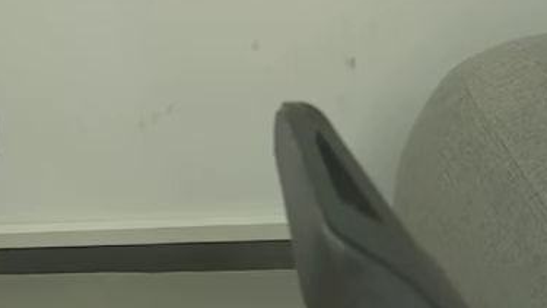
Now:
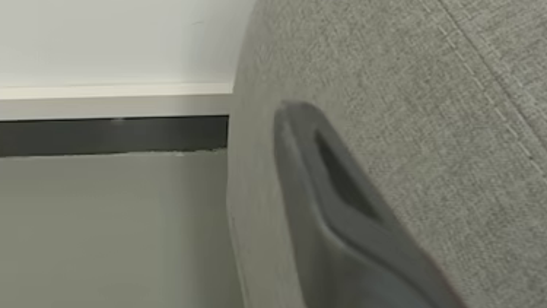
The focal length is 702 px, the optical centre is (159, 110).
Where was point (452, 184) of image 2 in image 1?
[517, 249]
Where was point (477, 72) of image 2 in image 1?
[526, 191]
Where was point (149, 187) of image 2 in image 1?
hidden
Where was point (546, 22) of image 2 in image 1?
out of view
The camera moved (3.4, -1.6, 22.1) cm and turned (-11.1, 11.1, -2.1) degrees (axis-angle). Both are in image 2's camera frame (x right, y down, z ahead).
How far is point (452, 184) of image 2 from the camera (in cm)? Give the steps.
Same point in image 1: (517, 249)
Lens distortion: small
Corrected for the turn = (517, 249) rotated by (11.1, -11.1, 2.1) degrees = (352, 115)
Disparity in x = 352 - 452 = -100 px
Pixels from centre = 352 - 159 = 193 px
Depth = (focal length × move right - pixels from centre × move ahead) / disparity = (702 × 3.4 - 193 × 22.1) / (-100) = (2386.8 - 4265.3) / (-100) = -1878.5 / (-100) = 18.8 cm
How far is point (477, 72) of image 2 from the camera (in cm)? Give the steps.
Same point in image 1: (526, 191)
Lens distortion: small
Corrected for the turn = (526, 191) rotated by (11.1, -11.1, 2.1) degrees = (365, 63)
Disparity in x = 365 - 477 = -112 px
Pixels from centre = 365 - 159 = 206 px
Depth = (focal length × move right - pixels from centre × move ahead) / disparity = (702 × 3.4 - 206 × 22.1) / (-112) = (2386.8 - 4552.6) / (-112) = -2165.8 / (-112) = 19.3 cm
